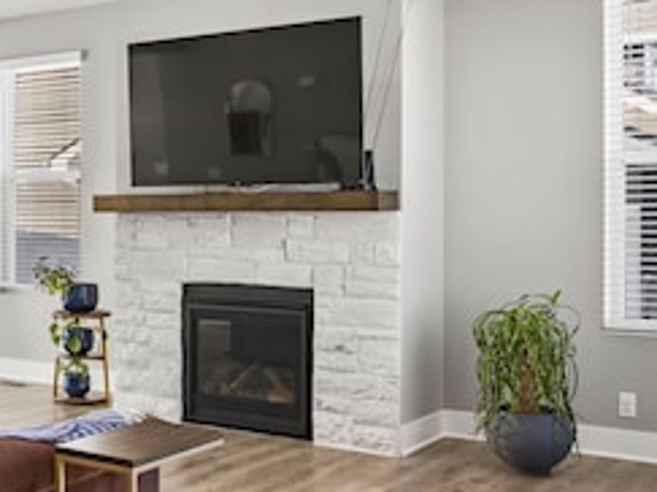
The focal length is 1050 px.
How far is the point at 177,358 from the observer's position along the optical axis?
5.93 metres

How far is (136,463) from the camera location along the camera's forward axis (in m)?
2.35

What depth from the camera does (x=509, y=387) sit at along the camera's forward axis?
507 cm

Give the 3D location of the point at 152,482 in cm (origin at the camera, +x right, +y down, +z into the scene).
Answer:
(-51, 69, 301)

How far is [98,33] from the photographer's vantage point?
702 cm

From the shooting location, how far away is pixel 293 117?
550 centimetres

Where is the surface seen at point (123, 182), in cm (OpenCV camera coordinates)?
(-122, -38, 615)

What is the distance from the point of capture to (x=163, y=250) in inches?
235

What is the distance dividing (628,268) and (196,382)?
7.55 ft

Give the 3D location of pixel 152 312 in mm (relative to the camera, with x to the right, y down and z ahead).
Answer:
(-1017, 385, 6010)

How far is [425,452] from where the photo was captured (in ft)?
18.0

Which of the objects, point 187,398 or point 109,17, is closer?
point 187,398

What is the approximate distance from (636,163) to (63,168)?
3750mm

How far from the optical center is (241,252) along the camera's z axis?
18.8 feet

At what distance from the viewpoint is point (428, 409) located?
5.74 m

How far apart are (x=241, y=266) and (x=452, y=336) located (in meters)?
1.19

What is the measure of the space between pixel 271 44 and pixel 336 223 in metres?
1.00

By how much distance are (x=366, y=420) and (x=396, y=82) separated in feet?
5.55

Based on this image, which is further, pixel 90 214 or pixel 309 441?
pixel 90 214

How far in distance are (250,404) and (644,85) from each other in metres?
2.54
